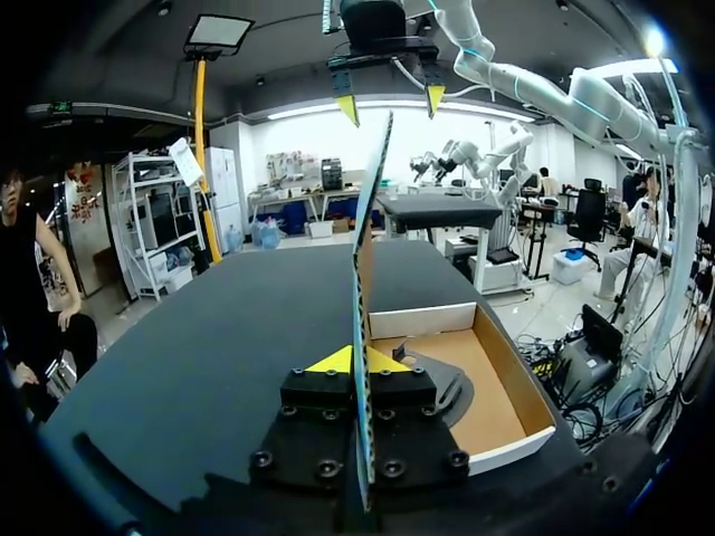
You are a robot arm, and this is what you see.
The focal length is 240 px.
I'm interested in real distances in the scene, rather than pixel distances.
Next, the distance between pixel (430,323) and pixel (350,399). A rough figure will do.
The distance is about 0.2 m.
Tell me how far it is between pixel (417,210) and pixel (542,305). A rough figure will do.
Estimated: 1.4 m.
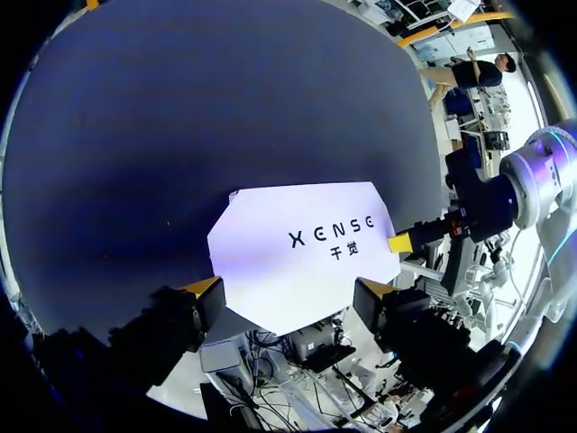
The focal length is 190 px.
Tell me how far it is between pixel (236,127) and pixel (333,267). A rough figure will do.
Estimated: 0.2 m.
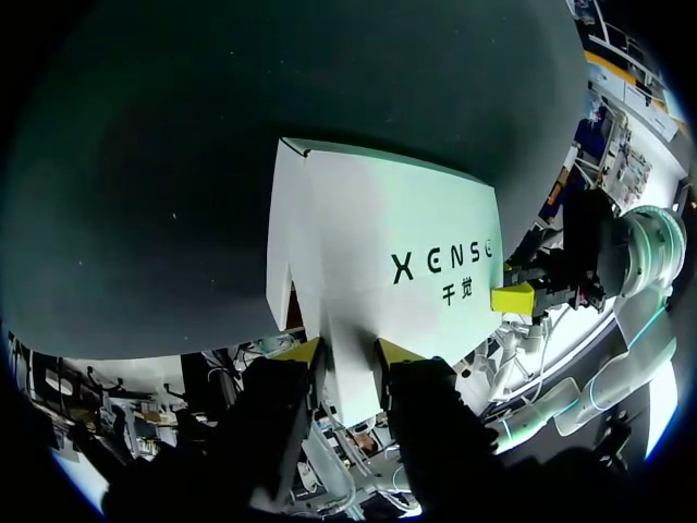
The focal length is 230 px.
Tell me how far it is between pixel (288,150) and pixel (413,307). A rough figure will do.
Estimated: 0.1 m.
